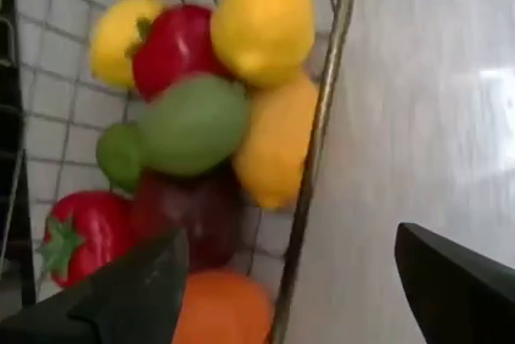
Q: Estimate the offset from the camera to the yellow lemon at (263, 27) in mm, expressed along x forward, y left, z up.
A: [182, -7, 69]
